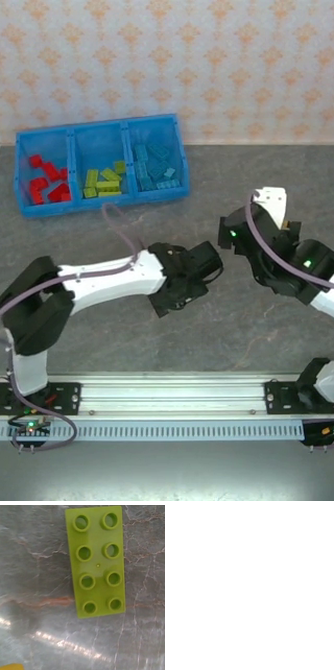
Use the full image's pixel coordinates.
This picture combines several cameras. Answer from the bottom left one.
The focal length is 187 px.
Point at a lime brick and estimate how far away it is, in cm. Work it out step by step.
Pixel: (95, 561)
Edges: (93, 507), (100, 615)
Apparent span = sqrt((100 - 93)^2 + (615 - 507)^2) = 108 px
Physical span: about 6.2 cm
Distance = focal length * physical span / apparent span = 187 * 6.2 / 108 = 10.7 cm
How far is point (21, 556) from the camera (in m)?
0.11
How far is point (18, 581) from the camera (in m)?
0.12
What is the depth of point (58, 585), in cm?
12.0
